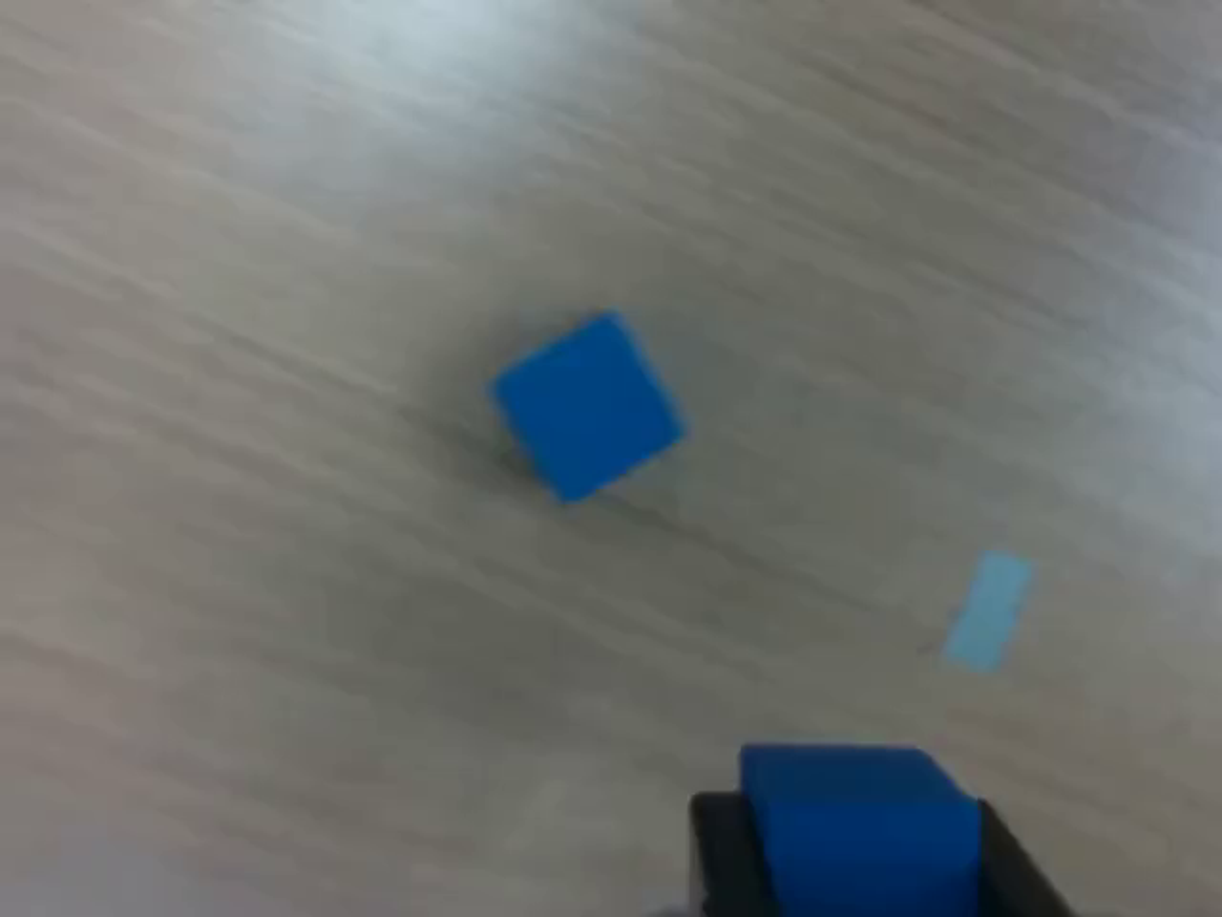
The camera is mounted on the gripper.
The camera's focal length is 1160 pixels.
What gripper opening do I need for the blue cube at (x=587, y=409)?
Roughly 2.5 cm

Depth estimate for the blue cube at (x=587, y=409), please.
Roughly 19.8 cm

